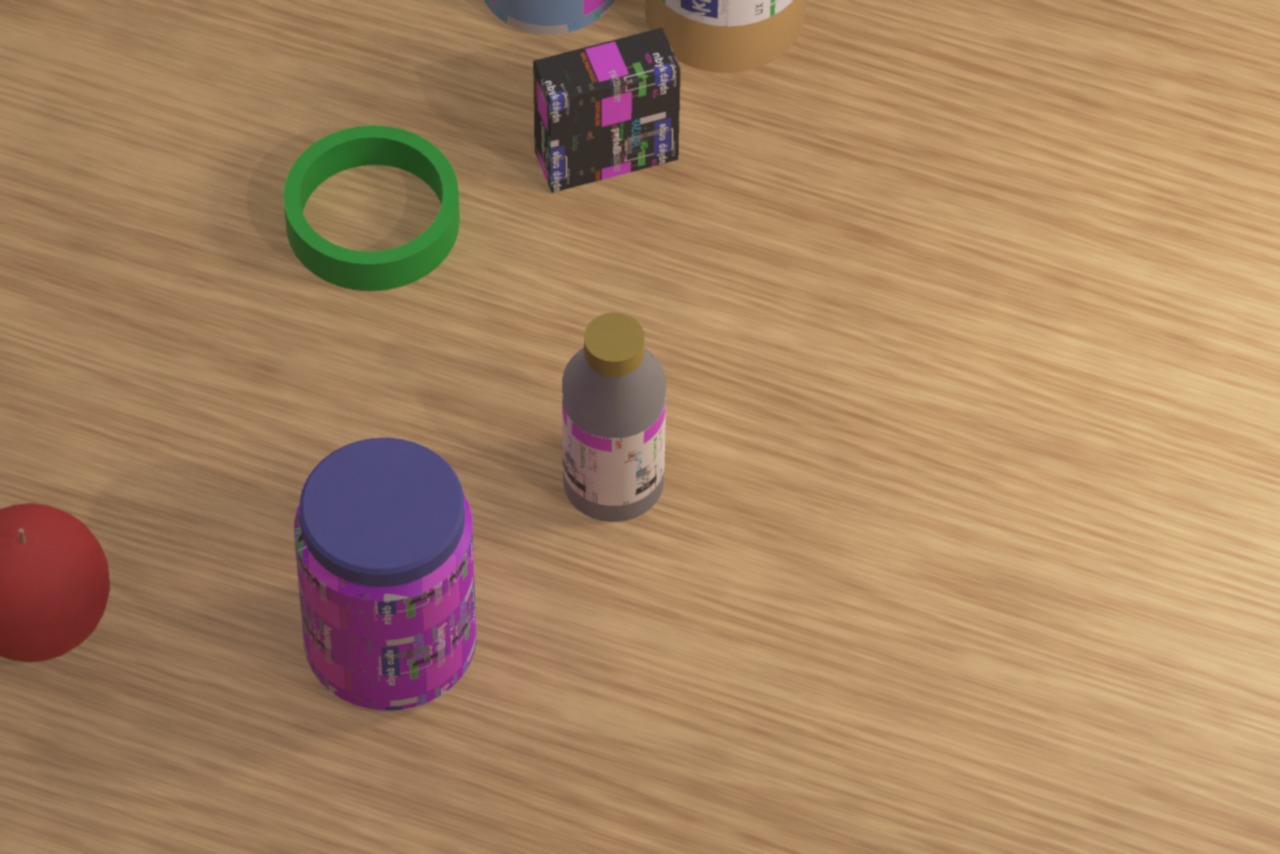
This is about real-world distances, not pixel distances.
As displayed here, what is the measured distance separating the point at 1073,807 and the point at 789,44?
1.634 ft

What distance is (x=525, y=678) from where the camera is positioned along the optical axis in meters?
2.510

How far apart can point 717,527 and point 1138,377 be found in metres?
0.240

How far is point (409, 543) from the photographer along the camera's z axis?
7.890ft

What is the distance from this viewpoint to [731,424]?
102.36 inches

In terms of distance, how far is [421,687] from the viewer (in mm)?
2481

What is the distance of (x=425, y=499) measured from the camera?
2420 millimetres

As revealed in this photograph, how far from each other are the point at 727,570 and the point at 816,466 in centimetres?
7.9

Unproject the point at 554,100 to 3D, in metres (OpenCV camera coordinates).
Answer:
(-0.045, -0.170, 2.621)

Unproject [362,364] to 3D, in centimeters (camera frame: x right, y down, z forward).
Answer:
(-14.5, -3.3, 262.0)

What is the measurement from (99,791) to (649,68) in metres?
0.485

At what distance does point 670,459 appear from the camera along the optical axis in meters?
2.587

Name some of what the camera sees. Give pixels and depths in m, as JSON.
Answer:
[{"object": "box", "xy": [606, 109], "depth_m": 2.642}]

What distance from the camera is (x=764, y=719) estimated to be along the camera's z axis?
8.193ft

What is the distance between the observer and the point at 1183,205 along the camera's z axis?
105.67 inches

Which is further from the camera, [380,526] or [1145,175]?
[1145,175]

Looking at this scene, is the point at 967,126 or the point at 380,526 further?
the point at 967,126
